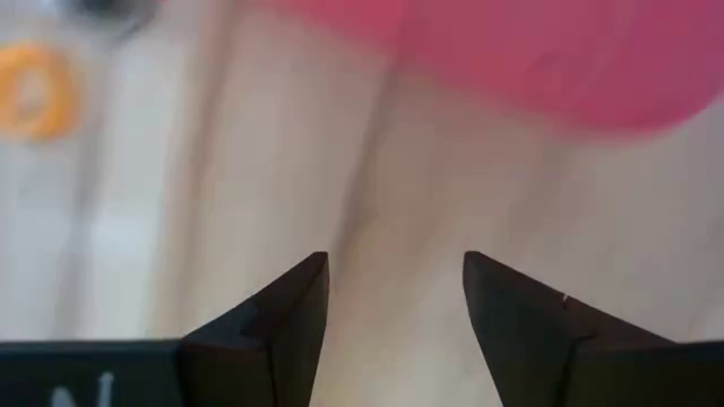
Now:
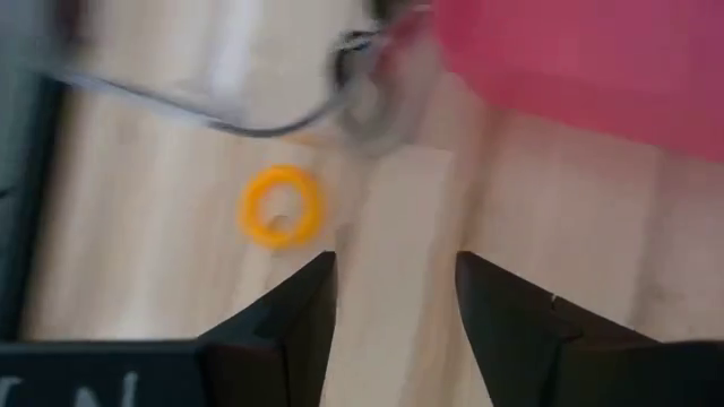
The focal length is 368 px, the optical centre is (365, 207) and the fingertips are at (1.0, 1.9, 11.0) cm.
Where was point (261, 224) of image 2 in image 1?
[15, 111]
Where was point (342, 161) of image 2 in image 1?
[89, 44]
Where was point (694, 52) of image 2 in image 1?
out of view
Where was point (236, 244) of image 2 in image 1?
out of view
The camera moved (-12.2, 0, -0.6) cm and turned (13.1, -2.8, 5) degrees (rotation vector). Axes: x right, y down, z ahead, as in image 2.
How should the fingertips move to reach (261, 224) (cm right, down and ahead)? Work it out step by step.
In image 1: (15, 111)
Lens distortion: small
Without the rotation = (15, 111) rotated by (-13.1, 2.8, -5) degrees = (52, 227)
Parallax in x = 52 - 261 = -209 px
Pixels from centre = 52 - 365 = -313 px
Depth = (focal length · move right - pixels from centre · move ahead) / parallax = (368 · (-12.2) - (-313) · (-0.6)) / (-209) = (-4489.6 - 187.8) / (-209) = -4677.4 / (-209) = 22.4 cm
Right of the camera = (x - centre x) · depth / focal length = (261 - 365) · 22.4 / 368 = -6.3 cm
Down from the camera = (y - centre y) · depth / focal length = (224 - 207) · 22.4 / 368 = 1.0 cm
Offset = (right, down, depth) - fingertips = (-6.3, 1.0, 22.4) - (1.0, 1.9, 11.0) = (-7.3, -0.9, 11.4) cm
Would closing now pinch that exact spot? no
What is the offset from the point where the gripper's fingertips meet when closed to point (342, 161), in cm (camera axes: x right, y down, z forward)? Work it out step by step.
In image 1: (89, 44)
Lens distortion: small
Without the rotation = (89, 44) rotated by (-13.1, 2.8, -5) degrees = (123, 161)
Parallax in x = 123 - 342 = -219 px
Pixels from centre = 123 - 365 = -242 px
Depth = (focal length · move right - pixels from centre · move ahead) / parallax = (368 · (-12.2) - (-242) · (-0.6)) / (-219) = (-4489.6 - 145.2) / (-219) = -4634.8 / (-219) = 21.2 cm
Right of the camera = (x - centre x) · depth / focal length = (342 - 365) · 21.2 / 368 = -1.3 cm
Down from the camera = (y - centre y) · depth / focal length = (161 - 207) · 21.2 / 368 = -2.6 cm
Offset = (right, down, depth) - fingertips = (-1.3, -2.6, 21.2) - (1.0, 1.9, 11.0) = (-2.3, -4.5, 10.2) cm
Would closing now pinch that exact spot? no
